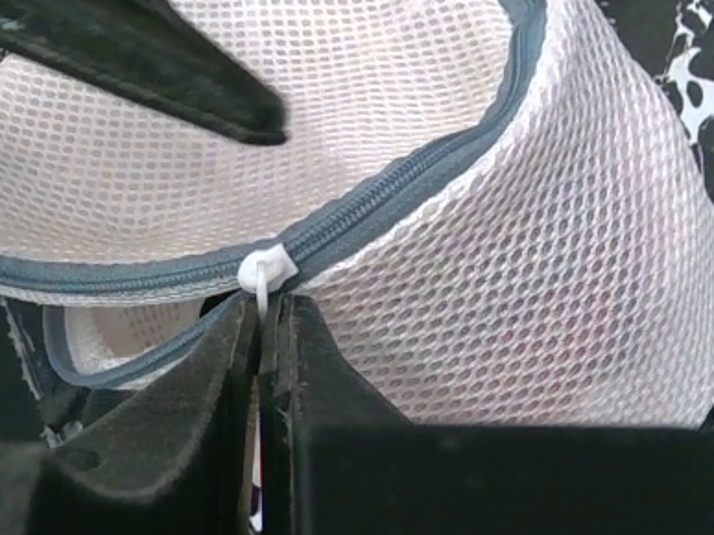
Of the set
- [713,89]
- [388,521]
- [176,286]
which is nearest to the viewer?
[388,521]

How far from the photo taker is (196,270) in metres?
0.147

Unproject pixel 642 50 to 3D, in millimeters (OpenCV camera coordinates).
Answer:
(101, -78, 287)

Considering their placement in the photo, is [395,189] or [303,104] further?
[303,104]

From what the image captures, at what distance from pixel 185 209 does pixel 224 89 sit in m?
0.065

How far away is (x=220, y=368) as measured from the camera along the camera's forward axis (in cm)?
10.3

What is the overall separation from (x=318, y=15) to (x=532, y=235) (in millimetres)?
73

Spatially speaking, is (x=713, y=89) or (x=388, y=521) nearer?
(x=388, y=521)

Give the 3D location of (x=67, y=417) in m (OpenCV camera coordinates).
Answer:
(-0.150, 0.077, 0.408)

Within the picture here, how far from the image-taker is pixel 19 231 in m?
0.162

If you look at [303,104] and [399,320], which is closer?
[399,320]

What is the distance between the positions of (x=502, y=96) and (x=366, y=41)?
0.039m

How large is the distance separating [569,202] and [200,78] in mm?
90

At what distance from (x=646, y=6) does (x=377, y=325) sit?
19.7 cm

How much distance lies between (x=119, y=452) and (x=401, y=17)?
0.446 ft

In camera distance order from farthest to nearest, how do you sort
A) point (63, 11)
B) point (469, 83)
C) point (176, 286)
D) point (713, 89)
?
point (713, 89) > point (469, 83) > point (176, 286) > point (63, 11)

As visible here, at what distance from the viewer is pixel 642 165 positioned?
181mm

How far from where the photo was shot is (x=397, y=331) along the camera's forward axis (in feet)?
0.517

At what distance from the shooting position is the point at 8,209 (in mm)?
164

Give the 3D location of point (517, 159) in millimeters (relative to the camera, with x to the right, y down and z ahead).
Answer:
(31, -21, 155)

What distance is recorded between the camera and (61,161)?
0.545 feet

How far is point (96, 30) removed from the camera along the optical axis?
10.0 centimetres

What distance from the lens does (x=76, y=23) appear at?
99 mm
